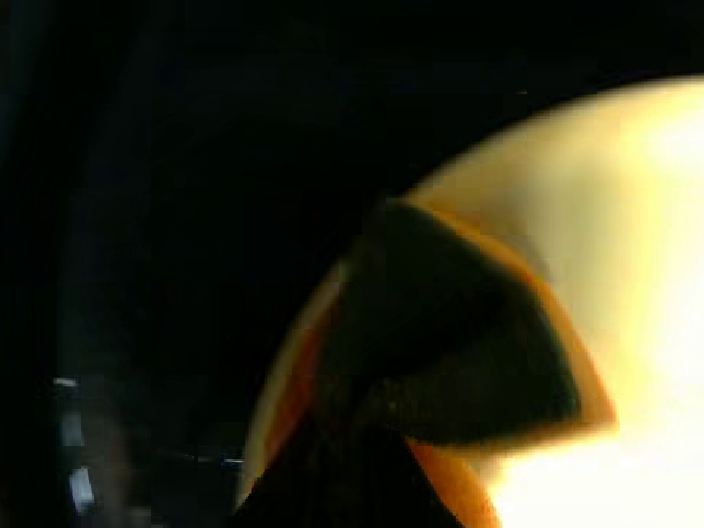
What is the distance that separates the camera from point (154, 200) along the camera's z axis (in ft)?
0.33

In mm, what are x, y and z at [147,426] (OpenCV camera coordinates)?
(-48, 38, 109)

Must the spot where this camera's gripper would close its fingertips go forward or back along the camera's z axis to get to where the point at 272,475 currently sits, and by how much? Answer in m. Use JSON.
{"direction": "back", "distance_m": 0.029}

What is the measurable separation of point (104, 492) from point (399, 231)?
0.09 m

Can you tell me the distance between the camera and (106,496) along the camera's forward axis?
11.2 centimetres

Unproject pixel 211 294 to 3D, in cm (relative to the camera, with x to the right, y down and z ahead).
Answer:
(-3.1, 0.7, 10.4)

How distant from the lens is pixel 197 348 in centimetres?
10.6

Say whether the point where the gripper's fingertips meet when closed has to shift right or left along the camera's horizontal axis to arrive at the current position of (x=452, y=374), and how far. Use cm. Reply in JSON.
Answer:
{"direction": "right", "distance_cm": 2.5}

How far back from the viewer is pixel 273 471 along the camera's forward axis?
6.7 cm

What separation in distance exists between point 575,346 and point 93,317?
110mm

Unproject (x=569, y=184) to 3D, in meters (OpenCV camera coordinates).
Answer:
(0.047, -0.017, 0.104)

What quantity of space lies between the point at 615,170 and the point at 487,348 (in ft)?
0.16

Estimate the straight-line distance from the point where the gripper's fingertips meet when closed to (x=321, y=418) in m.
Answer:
0.01

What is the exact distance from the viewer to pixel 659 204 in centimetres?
10.5

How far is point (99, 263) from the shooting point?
103mm

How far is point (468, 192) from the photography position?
0.10 meters

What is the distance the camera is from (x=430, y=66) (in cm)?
10.0

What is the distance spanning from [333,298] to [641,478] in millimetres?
86

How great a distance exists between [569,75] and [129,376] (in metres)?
0.12

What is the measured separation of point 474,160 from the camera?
0.335 feet

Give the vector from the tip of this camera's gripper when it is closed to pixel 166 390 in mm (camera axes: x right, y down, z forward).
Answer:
(-40, -5, 12)

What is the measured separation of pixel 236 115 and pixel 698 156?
0.10m
